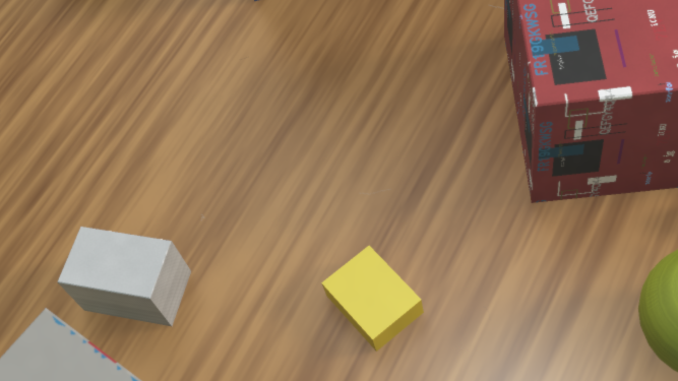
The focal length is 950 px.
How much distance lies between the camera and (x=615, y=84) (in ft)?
1.450

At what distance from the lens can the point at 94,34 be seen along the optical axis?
0.636 m

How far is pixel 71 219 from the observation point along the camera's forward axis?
562 mm

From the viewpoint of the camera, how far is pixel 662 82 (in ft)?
1.439

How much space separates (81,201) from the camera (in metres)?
0.568

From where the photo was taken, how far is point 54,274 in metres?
0.545

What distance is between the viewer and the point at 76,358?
1.063 ft

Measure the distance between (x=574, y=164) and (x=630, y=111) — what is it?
0.160 feet

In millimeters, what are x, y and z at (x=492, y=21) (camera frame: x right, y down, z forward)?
(96, -105, 591)

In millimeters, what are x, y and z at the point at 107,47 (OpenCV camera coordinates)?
(-153, -95, 628)

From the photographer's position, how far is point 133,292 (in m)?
0.488

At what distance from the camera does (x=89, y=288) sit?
493 millimetres

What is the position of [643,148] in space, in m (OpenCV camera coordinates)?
(0.154, -0.021, 0.478)
